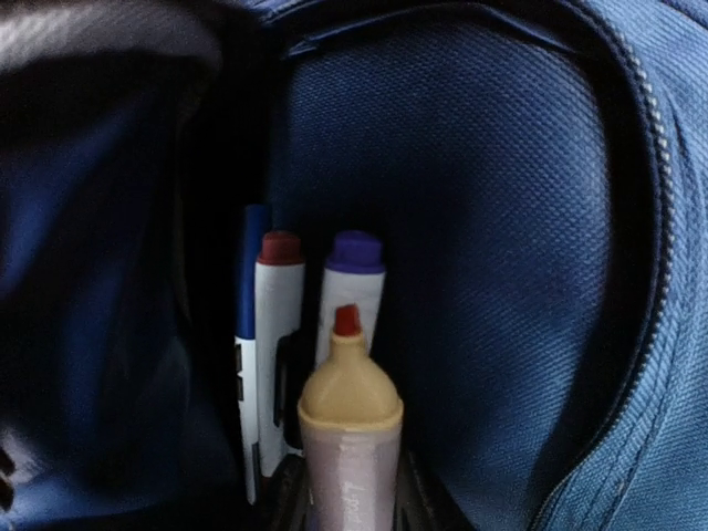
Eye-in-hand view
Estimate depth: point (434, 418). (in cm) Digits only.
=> 7.9
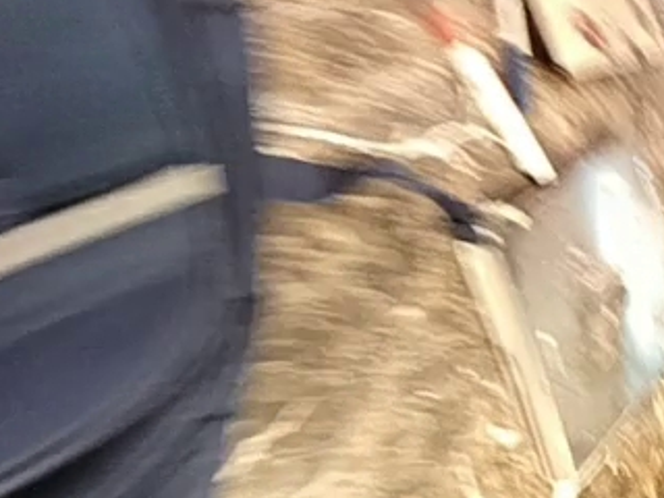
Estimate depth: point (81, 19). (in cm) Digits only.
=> 19.9
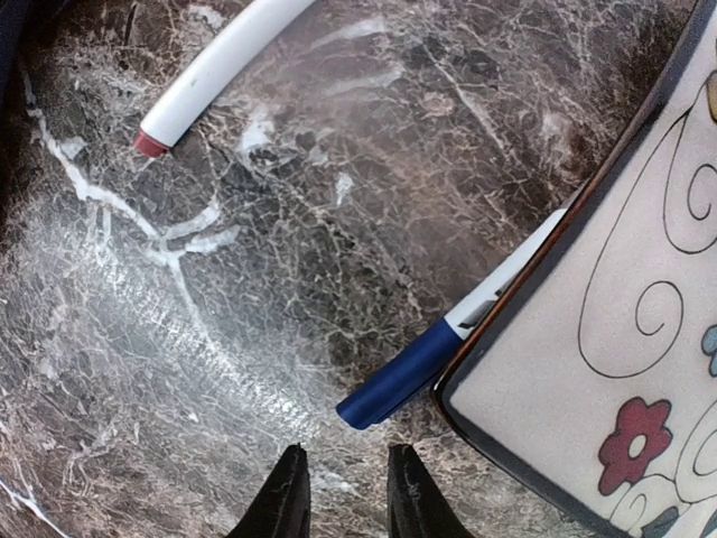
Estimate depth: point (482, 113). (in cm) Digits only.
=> 9.9
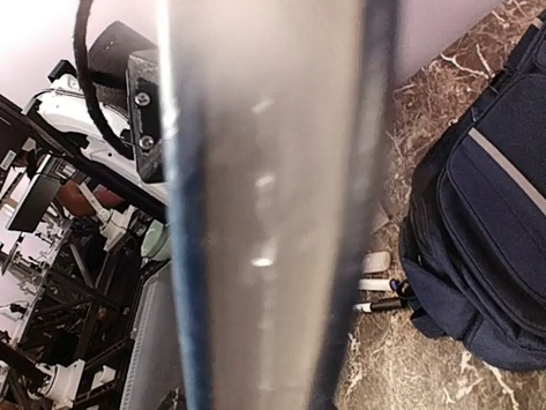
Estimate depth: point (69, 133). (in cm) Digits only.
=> 49.5
